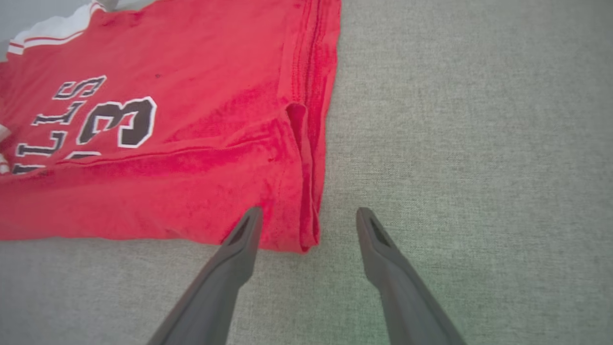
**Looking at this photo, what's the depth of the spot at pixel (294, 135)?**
That's 13.8 centimetres.

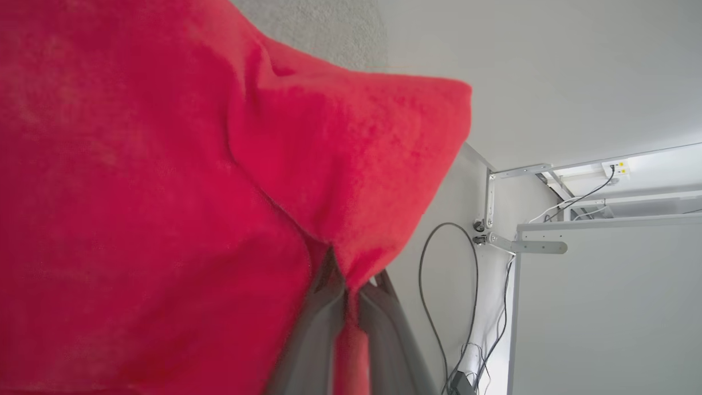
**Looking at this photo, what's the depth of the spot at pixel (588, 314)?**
That's 81.4 centimetres.

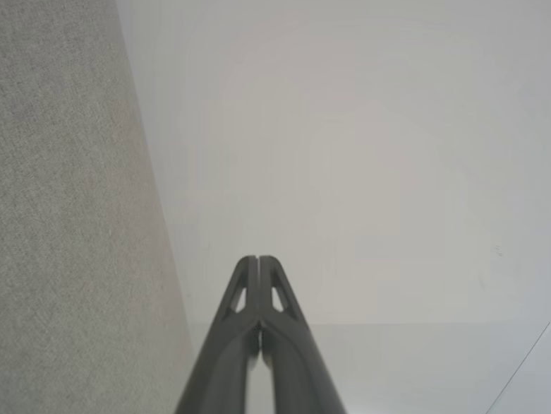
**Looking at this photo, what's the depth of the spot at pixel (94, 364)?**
That's 24.5 centimetres.

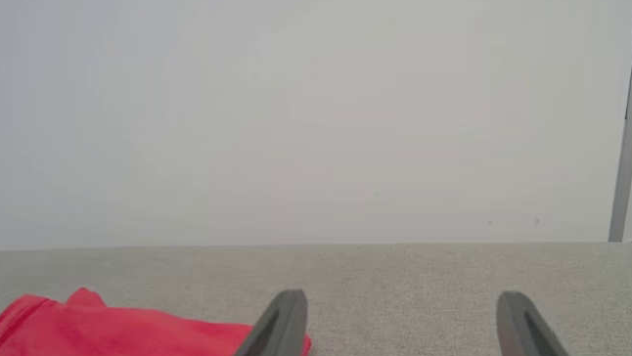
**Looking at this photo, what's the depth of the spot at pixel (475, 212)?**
That's 64.7 centimetres.

